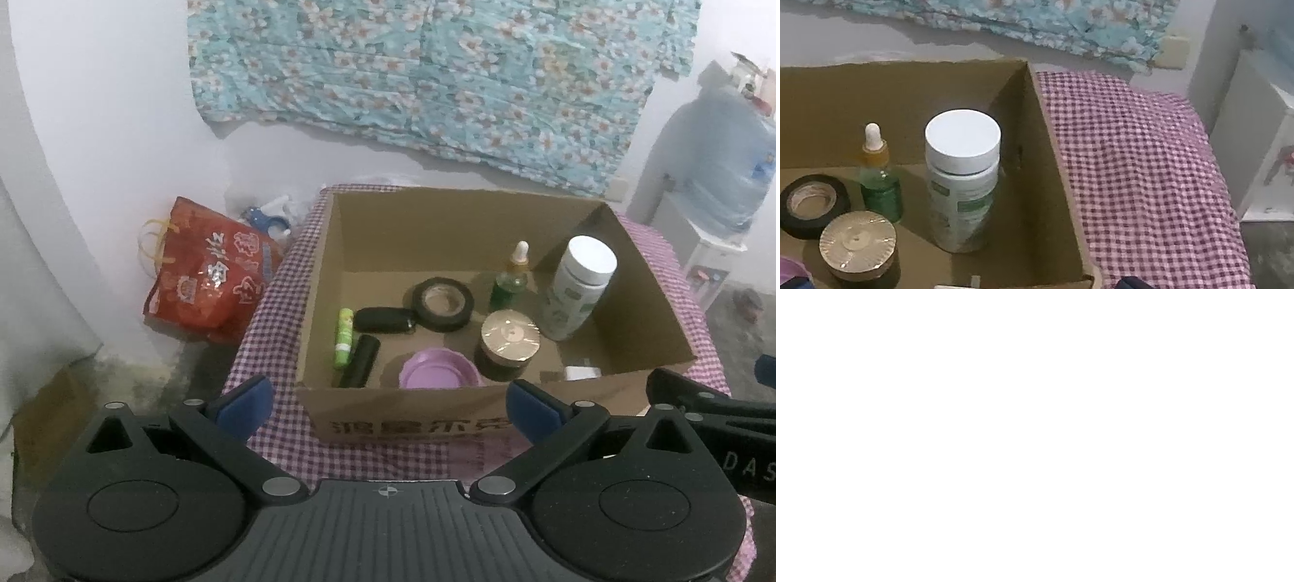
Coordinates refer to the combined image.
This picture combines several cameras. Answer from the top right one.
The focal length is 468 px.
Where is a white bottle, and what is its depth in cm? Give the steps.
Pixel: (962, 182)
Edge pixels: (926, 181), (998, 181)
Apparent span = 998 − 926 = 72 px
True span ≈ 4.8 cm
Distance from the camera = focal length × true span / apparent span = 468 × 4.8 / 72 = 31.2 cm
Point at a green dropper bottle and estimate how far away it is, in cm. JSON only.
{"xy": [880, 175], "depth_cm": 34.6}
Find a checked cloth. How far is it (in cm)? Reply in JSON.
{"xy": [1144, 182], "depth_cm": 41.7}
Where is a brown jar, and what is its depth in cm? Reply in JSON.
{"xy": [858, 253], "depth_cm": 30.9}
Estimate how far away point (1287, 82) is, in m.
0.78
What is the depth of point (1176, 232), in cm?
37.5
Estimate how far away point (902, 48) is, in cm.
102.5
